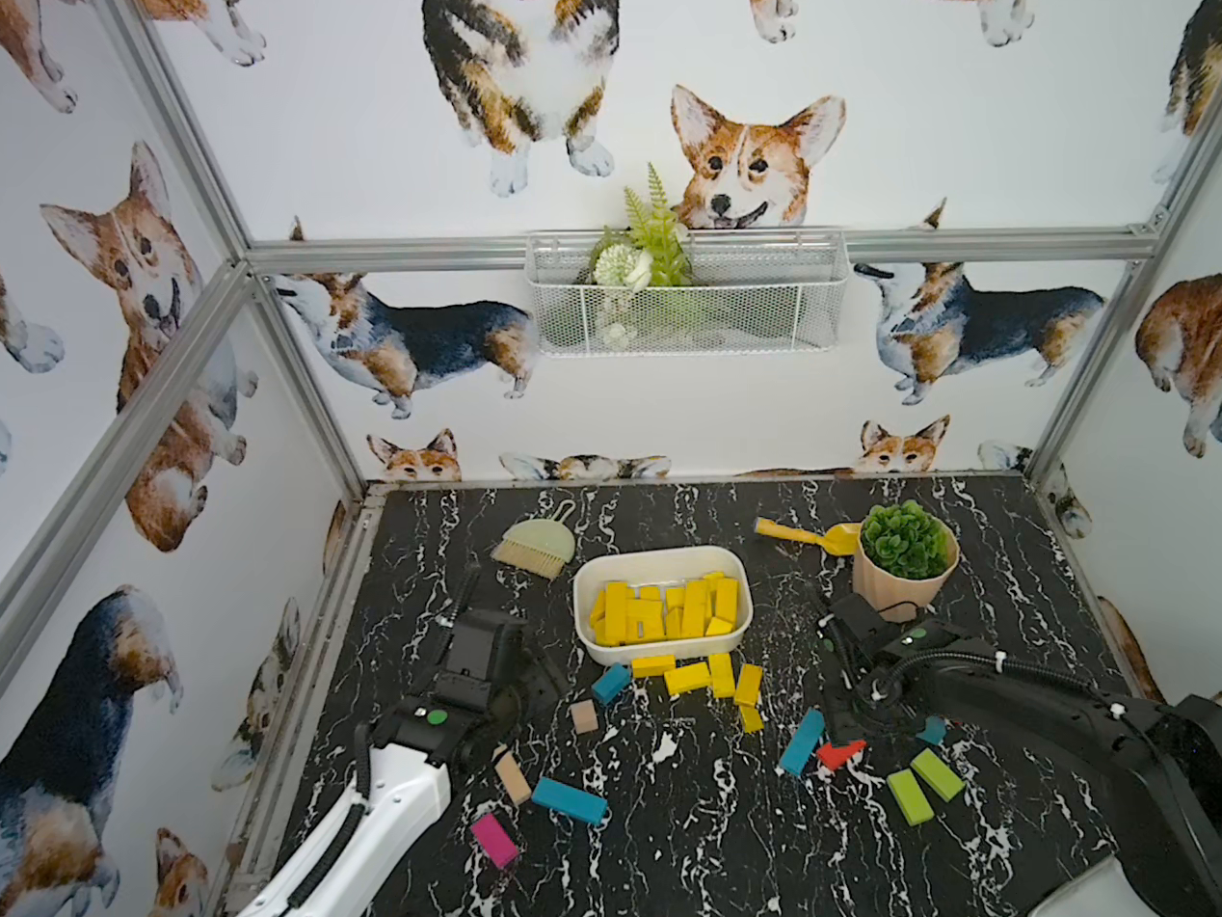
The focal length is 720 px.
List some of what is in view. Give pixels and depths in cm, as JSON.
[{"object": "yellow toy shovel", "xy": [839, 541], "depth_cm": 115.8}, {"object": "magenta block", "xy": [488, 831], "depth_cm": 86.2}, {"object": "teal slanted block", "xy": [803, 739], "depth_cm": 93.8}, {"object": "teal long block", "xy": [575, 802], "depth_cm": 87.9}, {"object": "small teal block", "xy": [613, 681], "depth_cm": 97.6}]
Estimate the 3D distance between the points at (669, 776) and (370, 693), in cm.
42.7
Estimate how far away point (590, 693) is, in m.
0.973
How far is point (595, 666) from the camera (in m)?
1.009
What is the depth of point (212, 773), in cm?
87.7
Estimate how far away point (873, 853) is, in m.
0.849
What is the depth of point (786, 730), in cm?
94.8
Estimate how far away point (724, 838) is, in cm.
85.9
